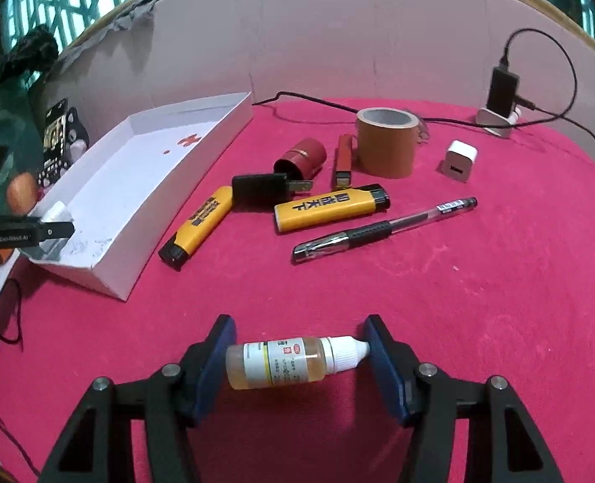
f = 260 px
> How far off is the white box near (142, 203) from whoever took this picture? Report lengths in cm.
about 15.7 cm
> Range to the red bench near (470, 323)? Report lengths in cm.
about 11.2 cm
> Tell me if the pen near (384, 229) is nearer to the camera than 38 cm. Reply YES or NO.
YES
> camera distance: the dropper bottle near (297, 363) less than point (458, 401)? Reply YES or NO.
NO
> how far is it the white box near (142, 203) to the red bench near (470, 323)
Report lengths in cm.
about 22.0 cm
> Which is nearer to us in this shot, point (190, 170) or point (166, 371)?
point (166, 371)
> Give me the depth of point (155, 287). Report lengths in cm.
about 15.8 cm
